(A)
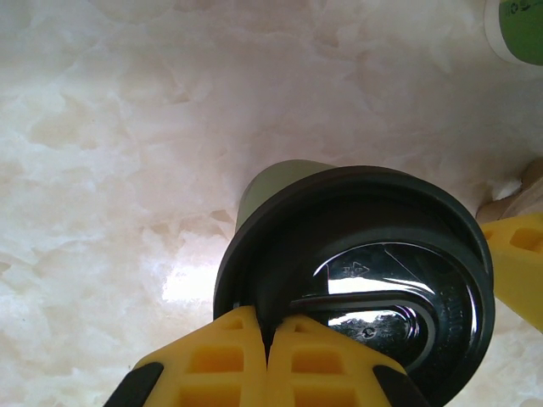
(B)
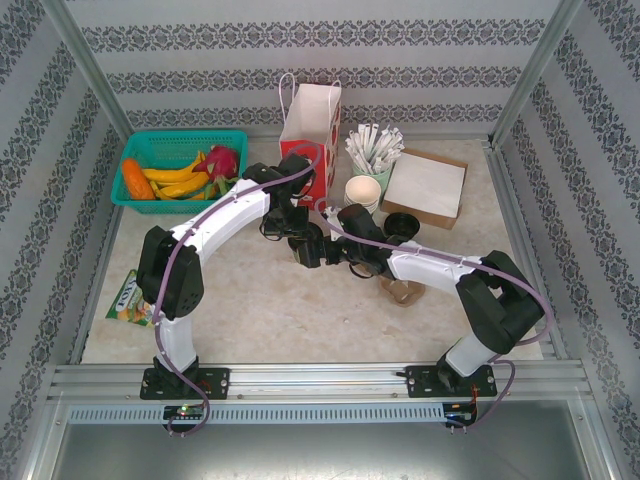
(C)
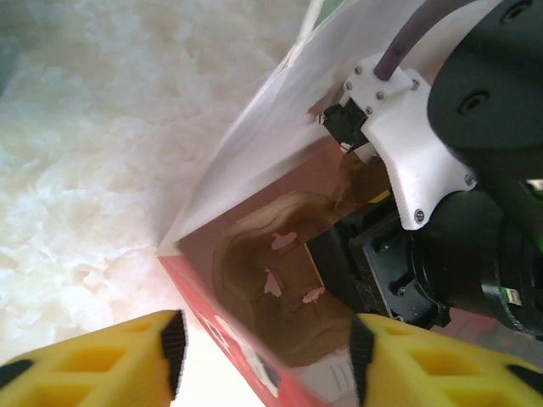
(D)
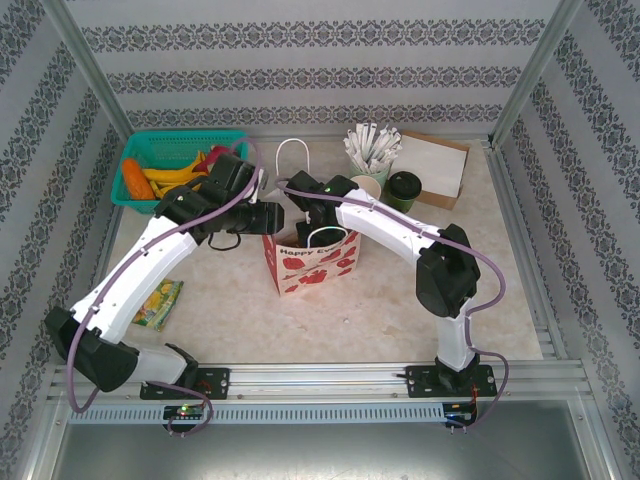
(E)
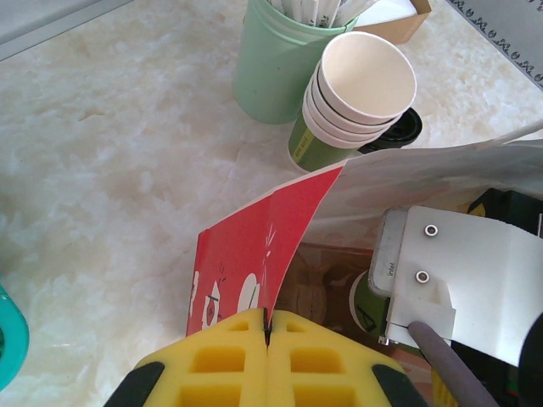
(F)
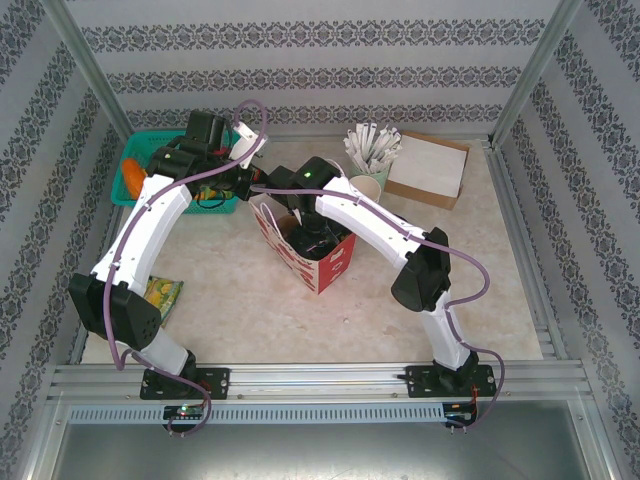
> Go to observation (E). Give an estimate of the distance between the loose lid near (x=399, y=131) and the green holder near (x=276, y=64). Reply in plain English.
Close to 185 mm.
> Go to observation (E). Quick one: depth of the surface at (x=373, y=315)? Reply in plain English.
Maybe 249 mm.
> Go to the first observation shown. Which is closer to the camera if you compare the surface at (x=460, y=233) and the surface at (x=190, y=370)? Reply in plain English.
It's the surface at (x=190, y=370).
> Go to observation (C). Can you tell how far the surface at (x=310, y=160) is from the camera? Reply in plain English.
Roughly 372 mm.
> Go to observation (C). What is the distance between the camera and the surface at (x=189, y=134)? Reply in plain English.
That's 338 mm.
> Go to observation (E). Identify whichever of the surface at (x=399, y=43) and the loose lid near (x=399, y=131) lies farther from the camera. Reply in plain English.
The surface at (x=399, y=43) is farther.
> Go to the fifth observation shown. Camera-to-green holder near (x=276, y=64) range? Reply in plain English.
Its depth is about 335 mm.
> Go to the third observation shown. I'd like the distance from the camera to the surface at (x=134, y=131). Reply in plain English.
I'd estimate 323 mm.
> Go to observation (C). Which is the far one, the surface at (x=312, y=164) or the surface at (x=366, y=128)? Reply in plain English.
The surface at (x=312, y=164) is farther.
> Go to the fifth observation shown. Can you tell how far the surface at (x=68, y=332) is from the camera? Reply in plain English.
Somewhere near 316 mm.
